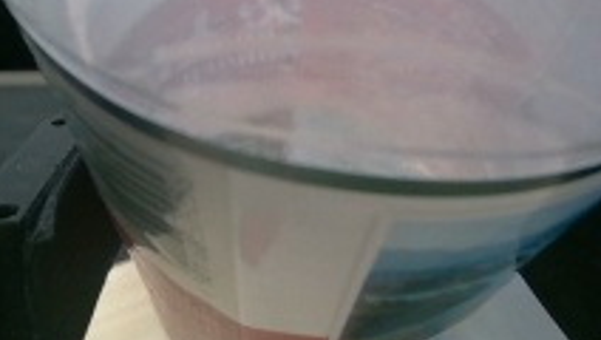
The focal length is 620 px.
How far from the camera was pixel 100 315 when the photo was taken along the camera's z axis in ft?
1.493

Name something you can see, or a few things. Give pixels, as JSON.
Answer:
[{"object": "bottle", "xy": [358, 117]}]

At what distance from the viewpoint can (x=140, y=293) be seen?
48.4cm

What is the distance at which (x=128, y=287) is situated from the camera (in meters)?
0.487

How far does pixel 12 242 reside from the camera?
0.067 meters

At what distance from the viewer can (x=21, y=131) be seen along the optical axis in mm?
1128

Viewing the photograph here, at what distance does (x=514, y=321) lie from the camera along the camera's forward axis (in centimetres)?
17.9
